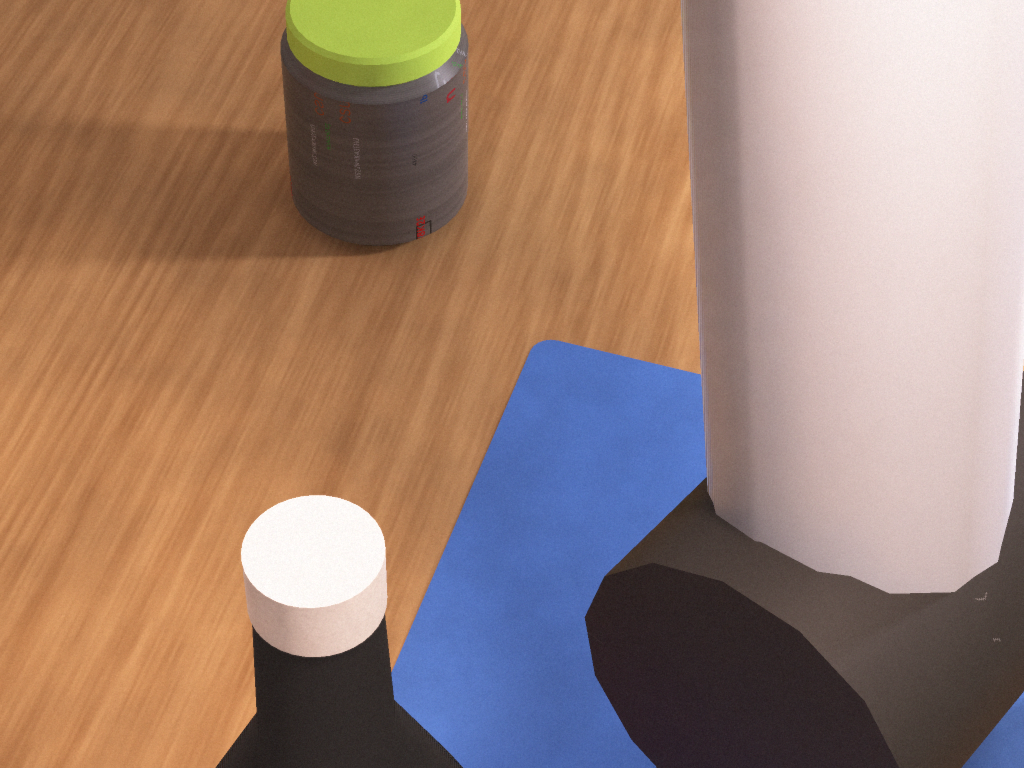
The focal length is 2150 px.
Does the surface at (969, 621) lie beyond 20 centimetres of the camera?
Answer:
Yes
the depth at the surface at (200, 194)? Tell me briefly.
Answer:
Around 97.2 centimetres.
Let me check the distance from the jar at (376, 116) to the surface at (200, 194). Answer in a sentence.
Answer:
My estimate is 12.1 centimetres.
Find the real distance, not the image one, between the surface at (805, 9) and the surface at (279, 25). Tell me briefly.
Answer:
Best guess: 67.0 centimetres.
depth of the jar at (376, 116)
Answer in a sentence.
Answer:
The depth is 88.9 centimetres.
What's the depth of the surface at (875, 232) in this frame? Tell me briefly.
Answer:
Close to 44.9 centimetres.
